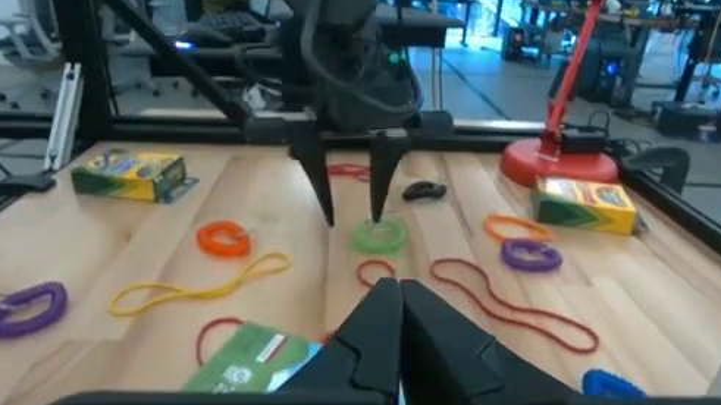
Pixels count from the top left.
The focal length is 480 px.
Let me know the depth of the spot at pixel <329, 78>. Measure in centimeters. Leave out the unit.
34.2
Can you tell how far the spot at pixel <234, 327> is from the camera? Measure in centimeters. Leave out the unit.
33.8
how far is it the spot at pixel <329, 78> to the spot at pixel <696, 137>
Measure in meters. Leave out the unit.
4.262
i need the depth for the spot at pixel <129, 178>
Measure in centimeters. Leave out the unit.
51.4
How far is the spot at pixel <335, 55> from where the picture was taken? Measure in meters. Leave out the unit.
0.357
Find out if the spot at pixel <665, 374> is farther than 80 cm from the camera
no
